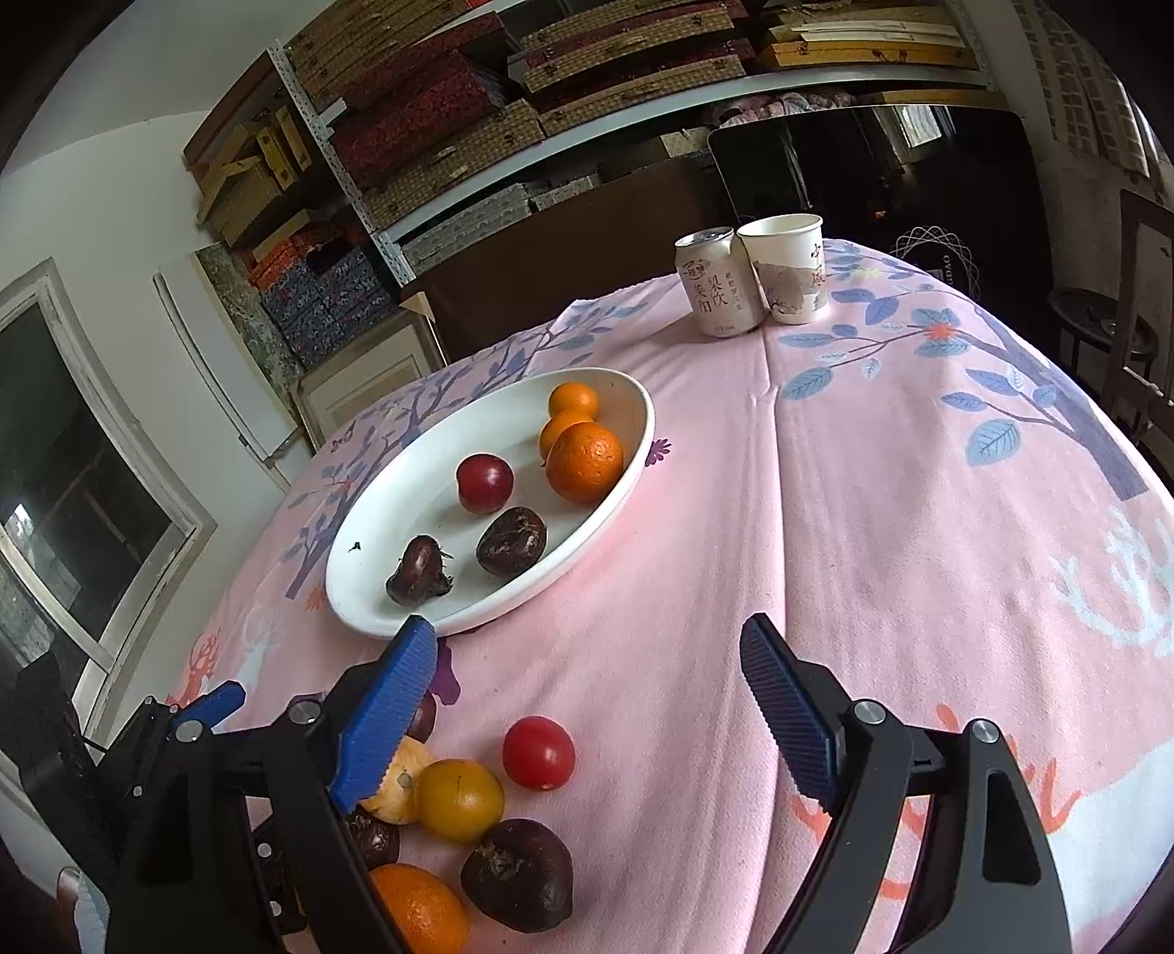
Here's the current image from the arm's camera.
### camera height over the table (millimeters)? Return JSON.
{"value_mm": 164}

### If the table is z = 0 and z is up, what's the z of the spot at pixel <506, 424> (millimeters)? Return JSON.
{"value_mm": 19}

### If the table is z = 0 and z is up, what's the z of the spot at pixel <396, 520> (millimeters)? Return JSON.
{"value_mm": 21}

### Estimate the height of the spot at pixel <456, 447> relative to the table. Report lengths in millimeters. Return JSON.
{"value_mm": 24}

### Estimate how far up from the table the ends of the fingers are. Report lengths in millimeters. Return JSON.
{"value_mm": 63}

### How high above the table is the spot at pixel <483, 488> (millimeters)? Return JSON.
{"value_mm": 35}

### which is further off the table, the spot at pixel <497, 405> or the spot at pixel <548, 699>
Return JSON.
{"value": "spot at pixel <497, 405>"}

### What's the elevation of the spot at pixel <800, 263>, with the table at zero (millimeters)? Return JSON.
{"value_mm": 50}

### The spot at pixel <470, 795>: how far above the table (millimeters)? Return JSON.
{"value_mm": 28}

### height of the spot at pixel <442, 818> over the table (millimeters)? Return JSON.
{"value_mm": 30}

